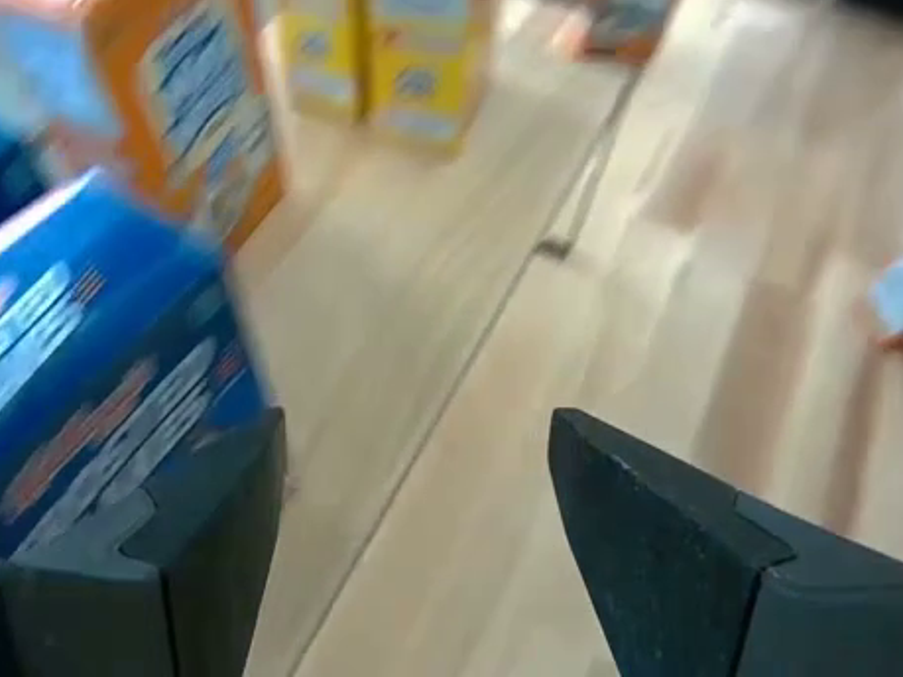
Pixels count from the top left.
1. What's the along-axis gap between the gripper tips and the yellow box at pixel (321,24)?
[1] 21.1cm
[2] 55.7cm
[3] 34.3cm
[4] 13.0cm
1
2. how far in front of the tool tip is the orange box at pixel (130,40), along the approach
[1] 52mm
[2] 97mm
2
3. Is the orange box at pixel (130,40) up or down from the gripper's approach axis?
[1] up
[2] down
1
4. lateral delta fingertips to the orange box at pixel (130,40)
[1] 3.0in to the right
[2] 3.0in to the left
2
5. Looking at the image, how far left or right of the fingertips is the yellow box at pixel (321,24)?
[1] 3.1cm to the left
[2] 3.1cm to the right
1
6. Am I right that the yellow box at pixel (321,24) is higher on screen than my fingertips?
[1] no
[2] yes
2
